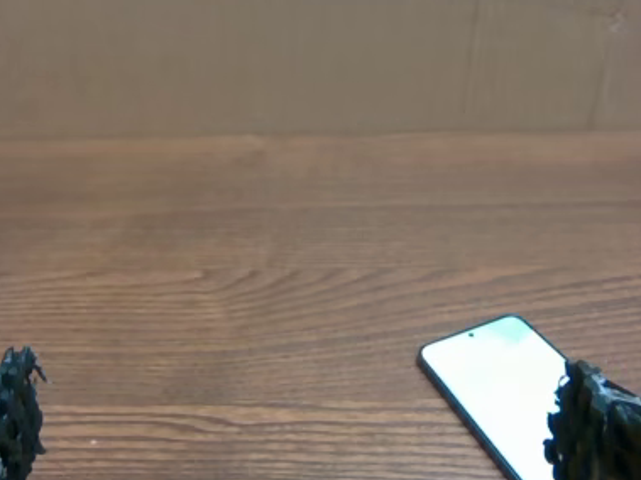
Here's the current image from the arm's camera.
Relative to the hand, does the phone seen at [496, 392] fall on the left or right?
right
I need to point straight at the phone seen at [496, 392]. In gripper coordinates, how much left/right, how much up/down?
right: 10.4 cm, down: 15.1 cm
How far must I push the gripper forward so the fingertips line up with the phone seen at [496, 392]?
roughly 15.0 cm
